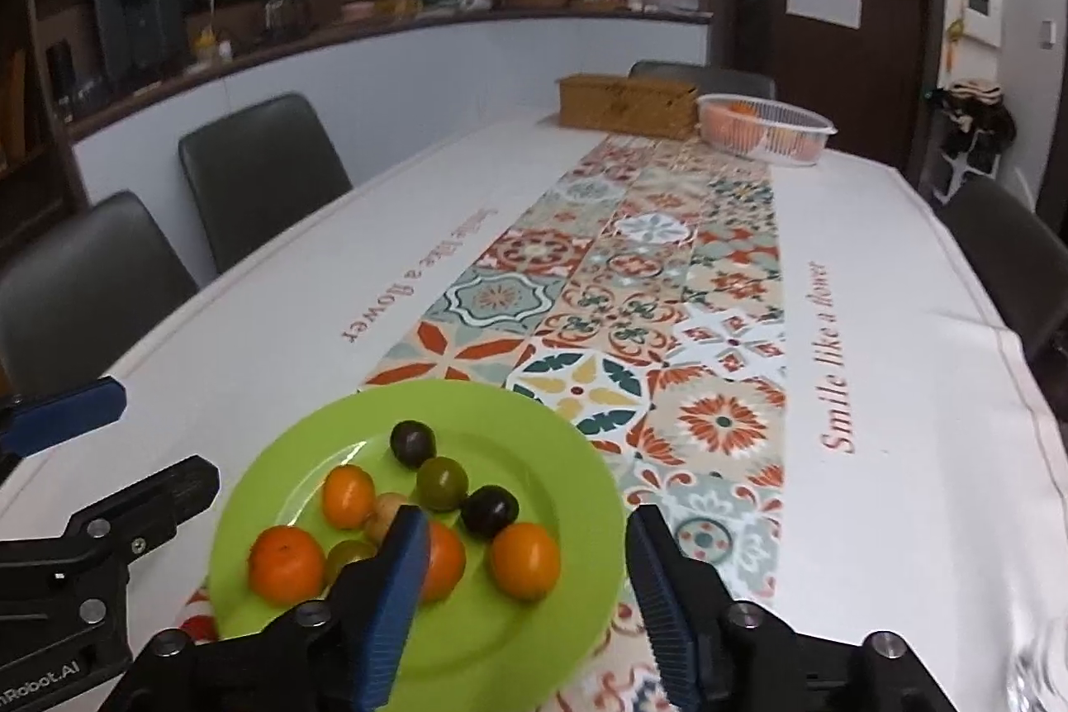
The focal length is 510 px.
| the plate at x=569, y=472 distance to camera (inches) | 10.3 |
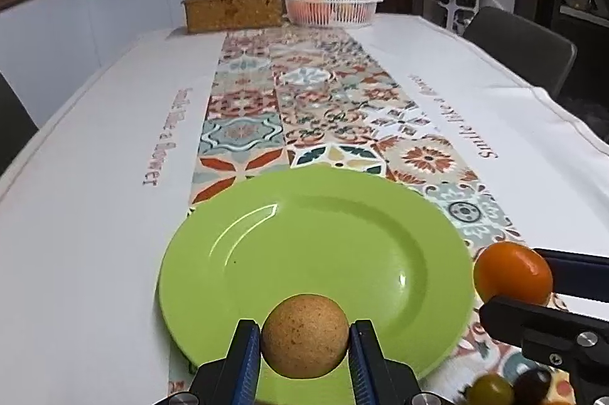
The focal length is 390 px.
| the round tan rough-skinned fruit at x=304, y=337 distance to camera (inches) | 4.3 |
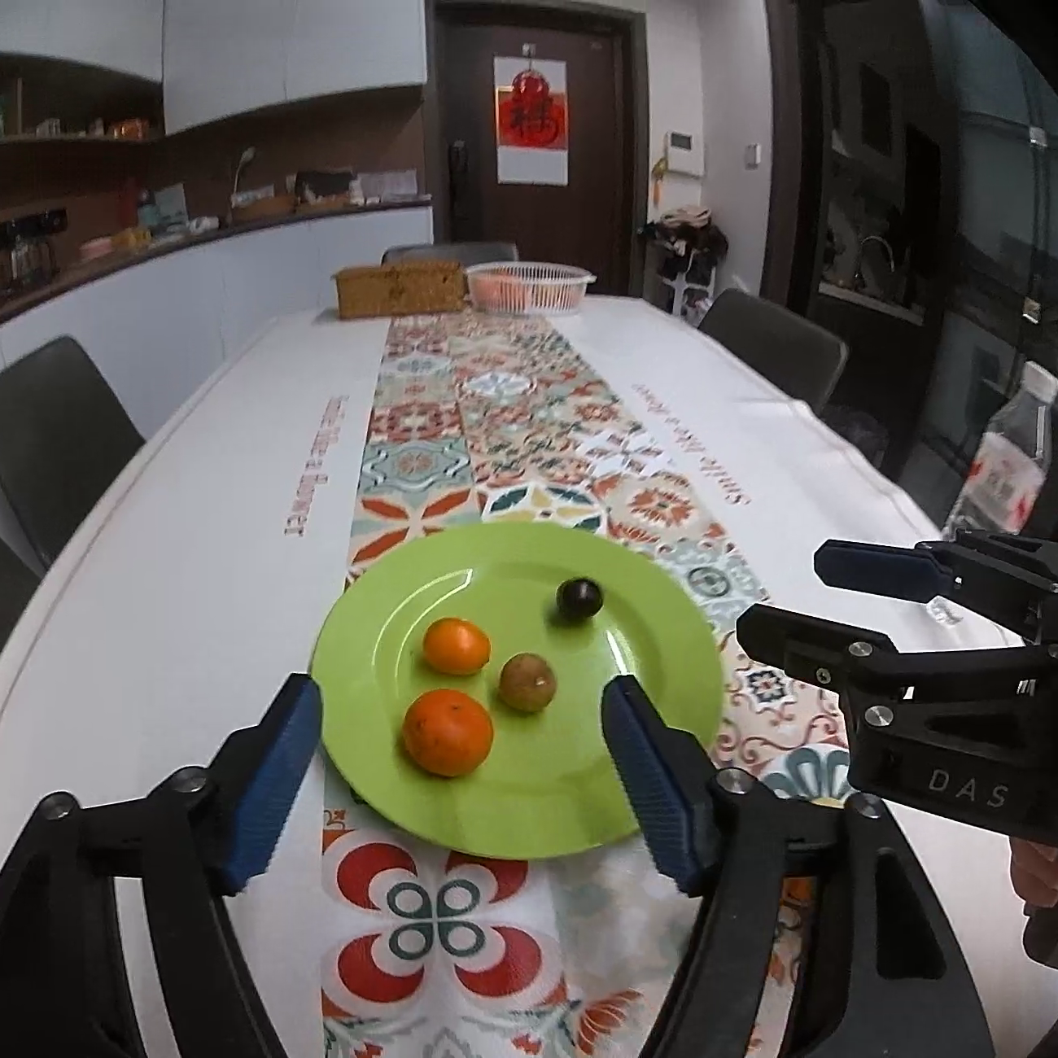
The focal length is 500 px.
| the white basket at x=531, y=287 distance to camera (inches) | 34.2 |
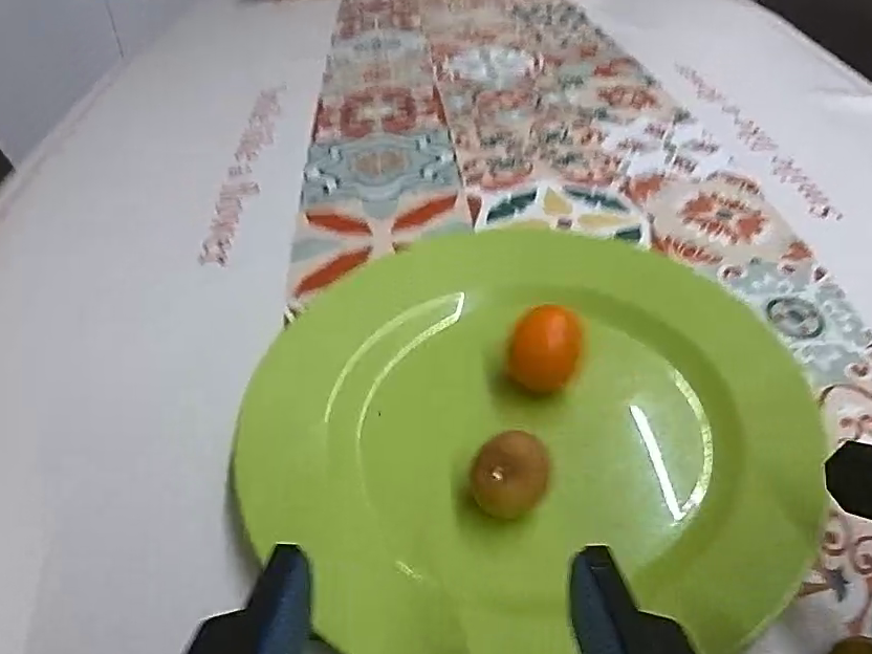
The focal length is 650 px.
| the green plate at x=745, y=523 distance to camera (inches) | 7.6 |
